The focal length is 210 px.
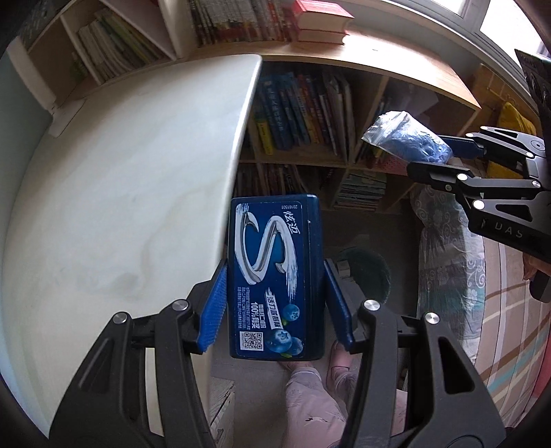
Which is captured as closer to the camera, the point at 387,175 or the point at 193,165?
the point at 193,165

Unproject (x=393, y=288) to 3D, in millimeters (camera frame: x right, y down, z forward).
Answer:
(547, 336, 844)

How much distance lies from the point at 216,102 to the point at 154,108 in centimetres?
10.5

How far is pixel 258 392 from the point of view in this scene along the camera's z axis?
0.688m

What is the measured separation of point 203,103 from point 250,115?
10.28 inches

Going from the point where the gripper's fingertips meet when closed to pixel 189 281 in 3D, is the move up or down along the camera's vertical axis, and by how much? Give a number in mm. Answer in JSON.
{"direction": "down", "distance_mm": 21}

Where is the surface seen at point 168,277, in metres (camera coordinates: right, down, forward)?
(-0.096, 0.054, 0.166)

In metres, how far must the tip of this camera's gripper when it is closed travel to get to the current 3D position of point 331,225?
0.870

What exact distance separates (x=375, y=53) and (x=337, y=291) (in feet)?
1.610

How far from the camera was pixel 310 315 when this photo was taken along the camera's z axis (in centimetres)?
9.4

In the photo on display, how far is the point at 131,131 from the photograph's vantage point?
23.5 cm

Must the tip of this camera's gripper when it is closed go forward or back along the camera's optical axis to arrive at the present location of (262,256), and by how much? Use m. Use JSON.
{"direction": "back", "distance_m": 0.026}

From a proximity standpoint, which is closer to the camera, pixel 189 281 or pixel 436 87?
pixel 189 281

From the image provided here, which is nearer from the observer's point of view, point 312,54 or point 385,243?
point 312,54

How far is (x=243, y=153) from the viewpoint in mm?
650

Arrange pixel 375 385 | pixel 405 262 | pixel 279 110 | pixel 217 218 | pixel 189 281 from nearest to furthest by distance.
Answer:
pixel 375 385, pixel 189 281, pixel 217 218, pixel 279 110, pixel 405 262

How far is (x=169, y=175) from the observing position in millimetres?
203

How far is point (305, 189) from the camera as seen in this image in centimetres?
94.2

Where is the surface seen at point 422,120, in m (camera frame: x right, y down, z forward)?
(0.486, -0.320, 0.530)

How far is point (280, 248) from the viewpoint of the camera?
0.105 meters

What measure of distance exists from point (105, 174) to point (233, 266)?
0.801 feet

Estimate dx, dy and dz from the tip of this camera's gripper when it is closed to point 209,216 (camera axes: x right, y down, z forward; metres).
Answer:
(-0.060, -0.034, 0.055)

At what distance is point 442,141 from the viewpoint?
12.9 centimetres

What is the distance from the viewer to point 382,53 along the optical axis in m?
0.327

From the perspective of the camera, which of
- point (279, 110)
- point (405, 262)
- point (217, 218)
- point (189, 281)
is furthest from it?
point (405, 262)

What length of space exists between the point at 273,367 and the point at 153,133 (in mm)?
918

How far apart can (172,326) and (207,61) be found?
394mm
